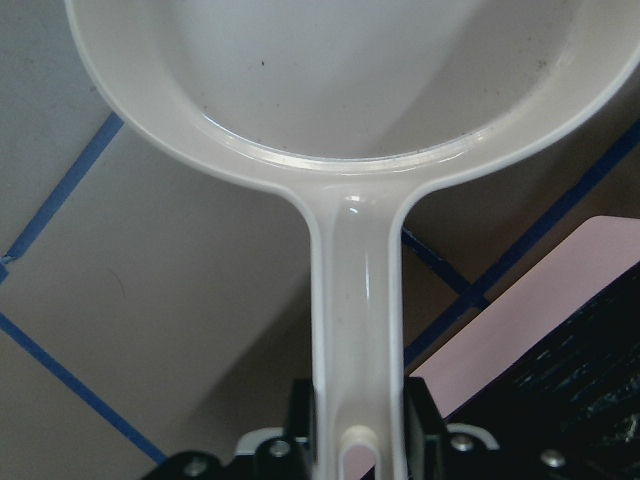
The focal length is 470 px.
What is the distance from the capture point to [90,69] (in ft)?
0.536

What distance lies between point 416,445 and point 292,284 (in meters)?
0.176

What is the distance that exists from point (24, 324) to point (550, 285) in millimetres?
346

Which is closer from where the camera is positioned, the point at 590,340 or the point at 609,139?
the point at 590,340

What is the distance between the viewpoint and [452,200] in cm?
27.8

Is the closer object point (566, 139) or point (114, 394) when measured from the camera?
point (566, 139)

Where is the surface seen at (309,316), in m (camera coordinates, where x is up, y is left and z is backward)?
(-0.050, 0.008, -0.301)

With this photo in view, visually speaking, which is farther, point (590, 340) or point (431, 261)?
point (431, 261)

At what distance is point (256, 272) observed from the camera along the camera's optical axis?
0.300m

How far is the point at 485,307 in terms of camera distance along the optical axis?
11.28 inches

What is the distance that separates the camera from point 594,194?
26.8 centimetres

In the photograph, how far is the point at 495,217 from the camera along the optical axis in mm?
277

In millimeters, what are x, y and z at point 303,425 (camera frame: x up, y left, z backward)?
(-51, 5, -127)

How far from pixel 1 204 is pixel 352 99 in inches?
9.92

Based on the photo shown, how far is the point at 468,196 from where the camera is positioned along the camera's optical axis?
0.276 m

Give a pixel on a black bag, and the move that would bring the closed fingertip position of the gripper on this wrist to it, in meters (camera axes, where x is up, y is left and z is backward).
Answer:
[591, 400], offset (-0.008, -0.098, -0.029)

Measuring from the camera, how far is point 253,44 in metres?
0.206

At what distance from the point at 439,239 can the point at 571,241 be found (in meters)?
0.074
